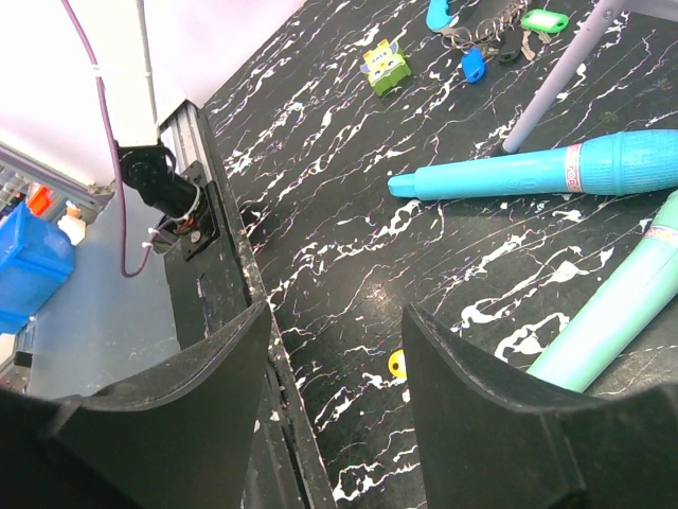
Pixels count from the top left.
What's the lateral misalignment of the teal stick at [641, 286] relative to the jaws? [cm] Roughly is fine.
Best guess: 19 cm right.
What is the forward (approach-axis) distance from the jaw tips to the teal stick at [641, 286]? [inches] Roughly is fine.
Approx. 3 in.
